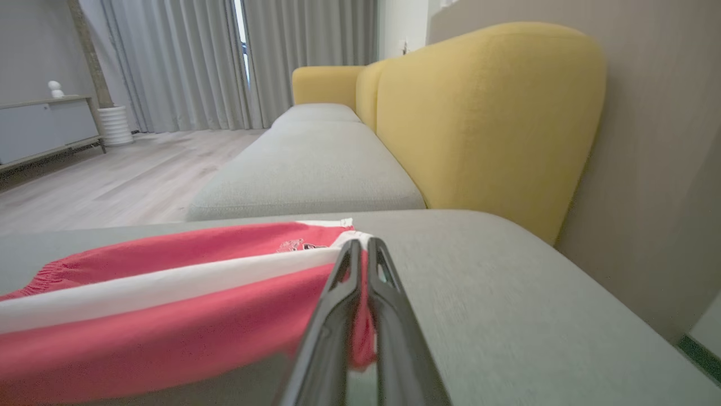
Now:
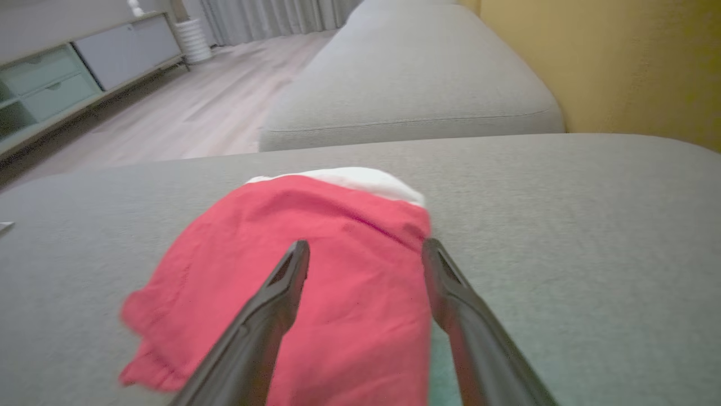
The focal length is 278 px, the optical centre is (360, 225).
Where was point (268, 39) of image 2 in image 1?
[195, 131]
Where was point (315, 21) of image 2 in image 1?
[243, 121]
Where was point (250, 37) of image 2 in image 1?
[176, 128]
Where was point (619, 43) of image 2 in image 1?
[445, 155]
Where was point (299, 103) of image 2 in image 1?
[226, 186]
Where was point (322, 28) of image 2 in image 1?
[249, 127]
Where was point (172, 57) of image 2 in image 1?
[87, 138]
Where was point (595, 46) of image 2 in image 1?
[434, 157]
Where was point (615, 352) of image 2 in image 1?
[415, 312]
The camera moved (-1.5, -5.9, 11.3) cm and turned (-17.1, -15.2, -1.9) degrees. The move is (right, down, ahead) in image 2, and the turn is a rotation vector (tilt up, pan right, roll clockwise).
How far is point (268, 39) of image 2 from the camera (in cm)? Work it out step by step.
Match in image 1: (195, 131)
Lens distortion: small
With the camera's turn undone = (195, 131) rotated by (17.1, 15.2, 1.9) degrees = (271, 39)
Disparity in x = 271 − 268 = 3 px, too small to triangulate
Depth ≈ 313.4 cm
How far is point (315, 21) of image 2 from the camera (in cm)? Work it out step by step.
Match in image 1: (243, 121)
Lens distortion: small
With the camera's turn undone = (243, 121) rotated by (17.1, 15.2, 1.9) degrees = (316, 21)
Disparity in x = 316 − 315 = 1 px, too small to triangulate
Depth ≈ 305.3 cm
